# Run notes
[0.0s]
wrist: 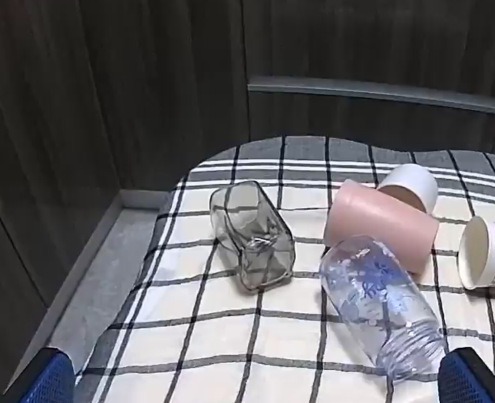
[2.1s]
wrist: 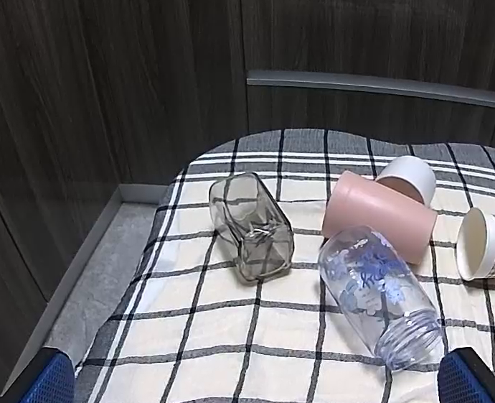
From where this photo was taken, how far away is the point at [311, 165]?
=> Approx. 0.586 m.
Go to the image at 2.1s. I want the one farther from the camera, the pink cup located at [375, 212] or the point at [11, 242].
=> The point at [11, 242].
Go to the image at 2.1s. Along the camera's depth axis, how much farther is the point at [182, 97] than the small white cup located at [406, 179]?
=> Approx. 0.599 m.
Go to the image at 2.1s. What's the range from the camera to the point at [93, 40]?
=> Approx. 0.977 m.
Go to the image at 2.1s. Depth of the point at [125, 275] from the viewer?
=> Approx. 1.083 m.
